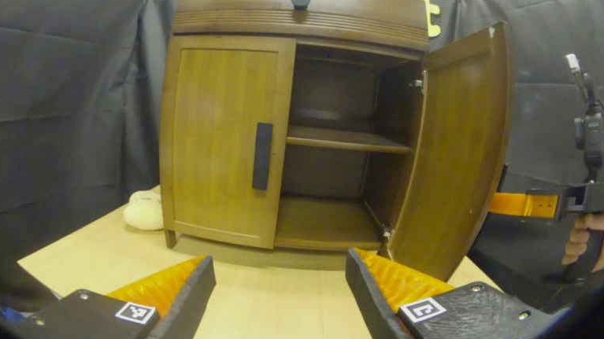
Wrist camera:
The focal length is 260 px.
Farther one, the spot at pixel 383,252 or the spot at pixel 467,128?

The spot at pixel 383,252

How far away from the viewer does the spot at pixel 228,129 sit (meters)?

0.479m

How far away does the spot at pixel 252,3 sit from the point where this was shot (meters)?

0.398m

the camera and the spot at pixel 152,233 more than 1m apart? Return a boolean.

False

In the actual world, the spot at pixel 228,129 is how far from the spot at pixel 82,247 (meters)?

0.541m

